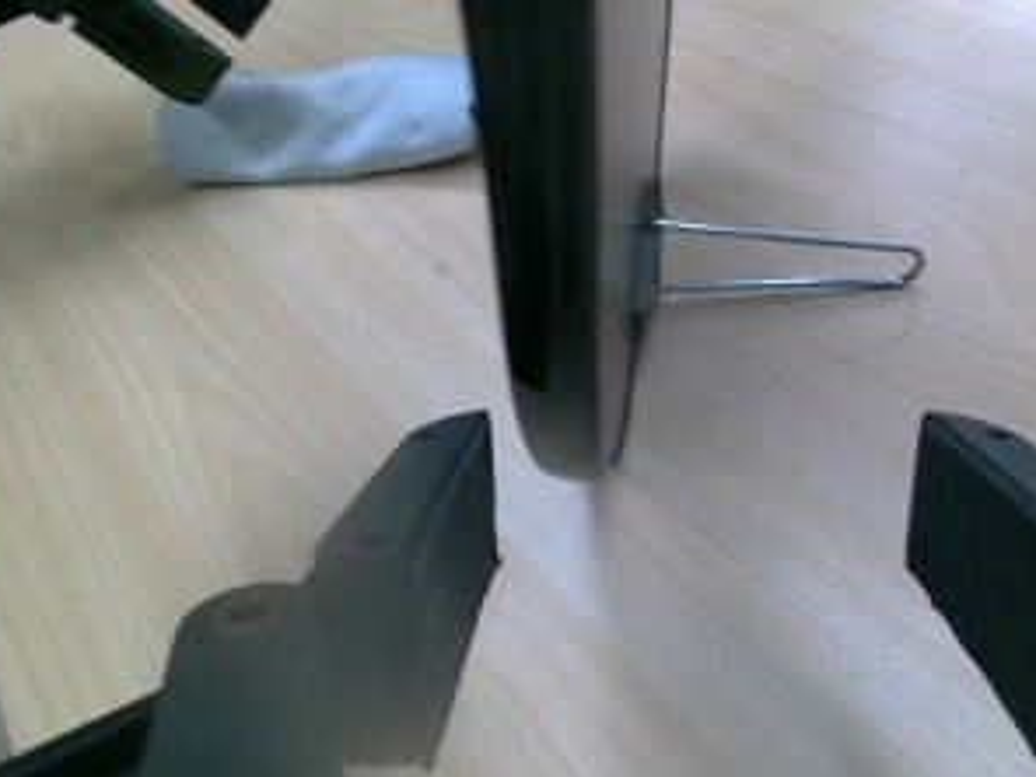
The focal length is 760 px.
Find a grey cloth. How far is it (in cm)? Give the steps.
Pixel: (351, 120)
Edges: (311, 70), (322, 175)
Apparent size = √((322 − 311)² + (175 − 70)²) = 106 px
Physical size ≈ 3.8 cm
Depth = focal length × physical size ÷ apparent size = 760 × 3.8 ÷ 106 = 27.2 cm
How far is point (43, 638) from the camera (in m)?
0.179
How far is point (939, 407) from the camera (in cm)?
17.9
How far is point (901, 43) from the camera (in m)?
0.272
